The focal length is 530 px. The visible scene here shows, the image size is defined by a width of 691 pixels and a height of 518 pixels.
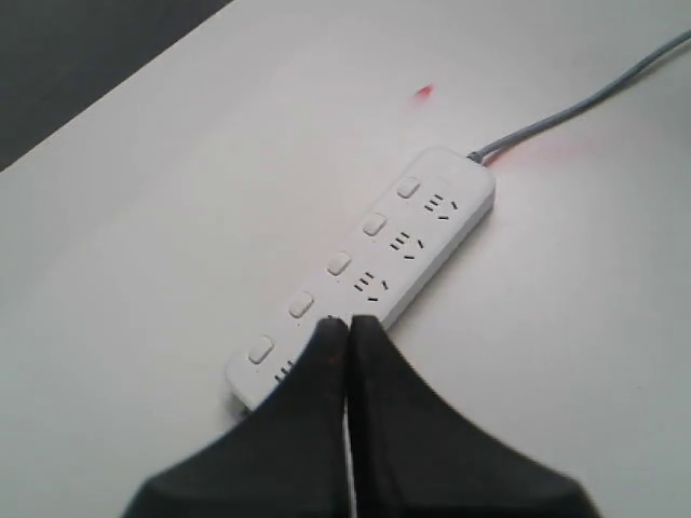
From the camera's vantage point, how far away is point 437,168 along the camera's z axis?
426 millimetres

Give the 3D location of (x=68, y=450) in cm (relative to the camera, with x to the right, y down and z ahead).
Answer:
(-20.2, 15.9, 39.5)

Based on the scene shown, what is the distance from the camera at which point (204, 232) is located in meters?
0.476

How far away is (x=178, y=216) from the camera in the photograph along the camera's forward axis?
1.626 feet

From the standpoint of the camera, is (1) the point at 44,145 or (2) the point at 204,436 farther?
(1) the point at 44,145

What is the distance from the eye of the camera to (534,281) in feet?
1.300

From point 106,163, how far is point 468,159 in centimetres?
37.4

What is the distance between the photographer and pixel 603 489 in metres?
0.323

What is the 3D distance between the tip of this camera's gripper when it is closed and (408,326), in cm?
28.1

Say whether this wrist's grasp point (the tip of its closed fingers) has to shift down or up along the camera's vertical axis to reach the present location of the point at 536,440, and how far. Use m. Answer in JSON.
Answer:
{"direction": "down", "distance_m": 0.099}

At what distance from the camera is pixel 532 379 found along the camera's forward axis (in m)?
0.361

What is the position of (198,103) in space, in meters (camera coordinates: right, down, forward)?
(-0.159, -0.145, 0.585)

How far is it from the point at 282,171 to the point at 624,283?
0.995 ft

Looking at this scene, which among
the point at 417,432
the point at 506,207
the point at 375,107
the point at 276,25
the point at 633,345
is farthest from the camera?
the point at 276,25

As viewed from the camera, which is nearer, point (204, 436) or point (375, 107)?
point (204, 436)

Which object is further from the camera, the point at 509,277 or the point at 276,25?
the point at 276,25

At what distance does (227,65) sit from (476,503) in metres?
0.610

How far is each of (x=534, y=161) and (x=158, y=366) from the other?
34.8cm

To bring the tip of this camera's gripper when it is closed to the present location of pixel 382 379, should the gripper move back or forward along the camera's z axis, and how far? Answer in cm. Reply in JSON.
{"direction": "back", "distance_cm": 2.1}

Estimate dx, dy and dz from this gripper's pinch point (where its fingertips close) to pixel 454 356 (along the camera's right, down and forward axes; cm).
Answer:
(7.7, 5.4, 25.8)

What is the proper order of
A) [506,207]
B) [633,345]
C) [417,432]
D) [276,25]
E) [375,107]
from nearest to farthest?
1. [417,432]
2. [633,345]
3. [506,207]
4. [375,107]
5. [276,25]

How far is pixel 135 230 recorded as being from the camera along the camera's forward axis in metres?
0.497

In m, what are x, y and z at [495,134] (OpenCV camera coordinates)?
(0.136, -0.090, 0.478)

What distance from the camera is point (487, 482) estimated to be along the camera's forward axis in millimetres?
67

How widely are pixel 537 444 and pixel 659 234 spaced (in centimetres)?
18.1

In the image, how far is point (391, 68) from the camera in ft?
1.813

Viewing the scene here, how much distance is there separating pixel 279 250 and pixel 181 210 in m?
0.114
